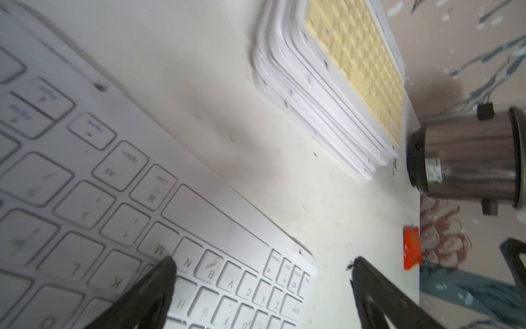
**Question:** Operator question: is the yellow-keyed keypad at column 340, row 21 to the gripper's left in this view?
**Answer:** Nope.

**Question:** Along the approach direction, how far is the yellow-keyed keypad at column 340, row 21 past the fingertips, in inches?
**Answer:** Looks like 4.7 in.

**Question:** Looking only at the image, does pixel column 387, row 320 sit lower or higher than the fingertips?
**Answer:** Pixel column 387, row 320 is lower in the image.

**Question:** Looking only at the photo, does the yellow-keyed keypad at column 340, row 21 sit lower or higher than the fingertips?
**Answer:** In the photo, the yellow-keyed keypad at column 340, row 21 appears higher than the fingertips.

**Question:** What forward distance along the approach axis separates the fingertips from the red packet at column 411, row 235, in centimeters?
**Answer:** 21.4 cm.

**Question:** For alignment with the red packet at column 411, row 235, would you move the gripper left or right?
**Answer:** That's right.

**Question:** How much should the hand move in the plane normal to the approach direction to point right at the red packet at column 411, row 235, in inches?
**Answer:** You'd move 12.3 in right and 8.5 in down.

